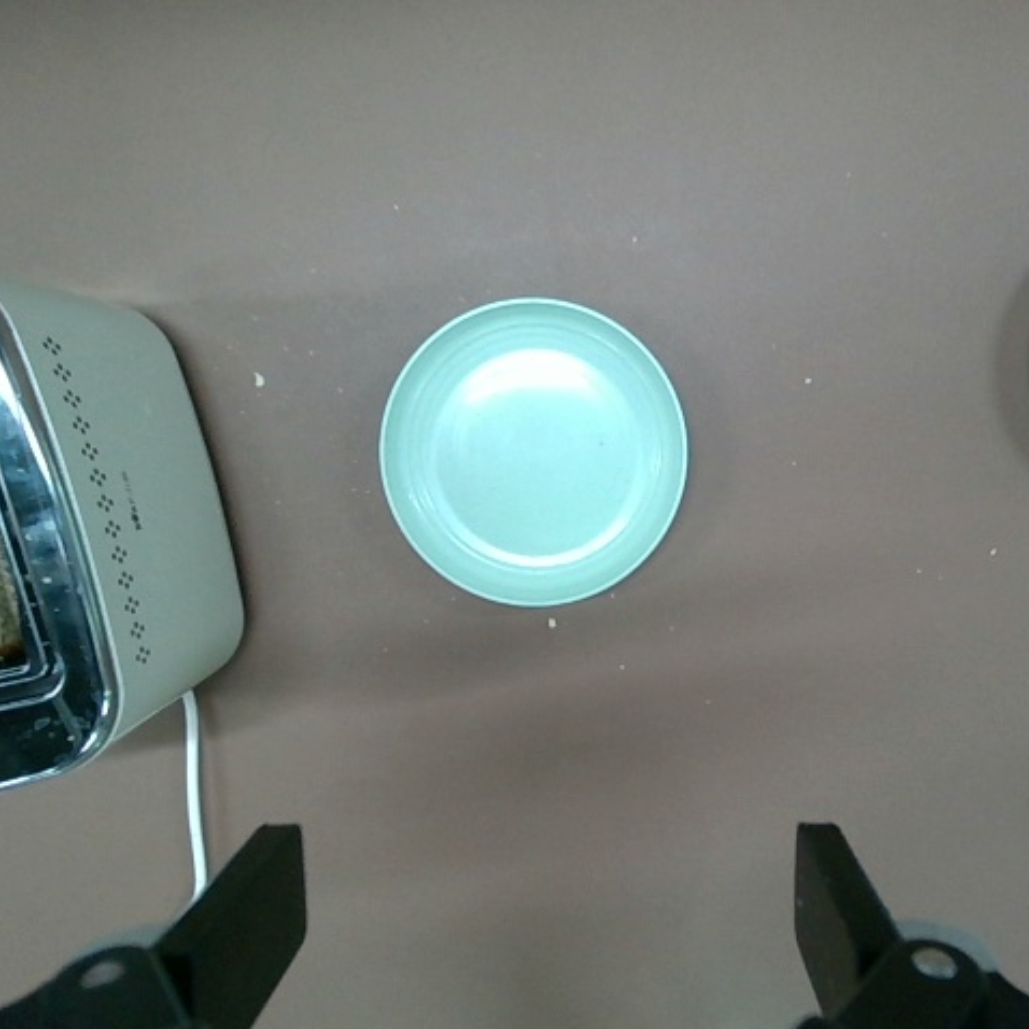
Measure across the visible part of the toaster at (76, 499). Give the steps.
True size ≈ 24.5 cm
Edges: (76, 298), (76, 765)
Apparent size = 765 - 298 = 467 px
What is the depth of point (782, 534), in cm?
57.9
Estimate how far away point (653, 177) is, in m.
0.54
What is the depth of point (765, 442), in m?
0.57
